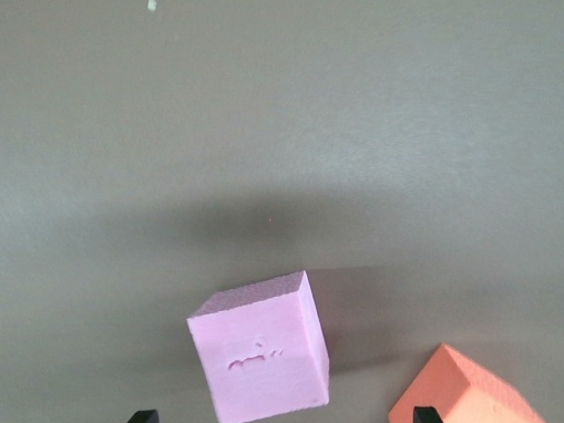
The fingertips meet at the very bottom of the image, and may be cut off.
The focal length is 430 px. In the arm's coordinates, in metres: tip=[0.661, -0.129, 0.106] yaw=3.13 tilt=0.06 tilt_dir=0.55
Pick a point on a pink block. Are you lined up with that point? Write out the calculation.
Pink block: pixel (257, 332)
Spot straight below the gripper: (298, 359)
Offset right in the picture: about -0.020 m
Offset up in the picture: about 0.015 m
Picture right, in the arm's axes = (cos(yaw), sin(yaw)) = (cos(3.13), sin(3.13)) = (-1.000, 0.012)
Picture up, in the arm's axes = (-sin(yaw), cos(yaw)) = (-0.012, -1.000)
Move = offset right * picture right + offset up * picture up = -0.020 * (-1.000, 0.012) + 0.015 * (-0.012, -1.000) = (0.020, -0.015) m
Goal = tip + move = (0.661, -0.129) + (0.020, -0.015) = (0.681, -0.144) m
Distance to move = sqrt(0.020^2 + (-0.015)^2) = 0.025 m
Lined up (within 0.02 m)? 0.025 >= 0.02, so no
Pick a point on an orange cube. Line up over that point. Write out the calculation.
Orange cube: pixel (491, 421)
Spot straight below the gripper: (298, 359)
Offset right in the picture: about 0.099 m
Offset up in the picture: about -0.032 m
Picture right, in the arm's axes = (cos(yaw), sin(yaw)) = (cos(3.13), sin(3.13)) = (-1.000, 0.012)
Picture up, in the arm's axes = (-sin(yaw), cos(yaw)) = (-0.012, -1.000)
Move = offset right * picture right + offset up * picture up = 0.099 * (-1.000, 0.012) + (-0.032) * (-0.012, -1.000) = (-0.099, 0.033) m
Goal = tip + move = (0.661, -0.129) + (-0.099, 0.033) = (0.562, -0.096) m
Distance to move = sqrt((-0.099)^2 + 0.033^2) = 0.104 m
Already lined up (within 0.02 m)? 0.104 >= 0.02, so no
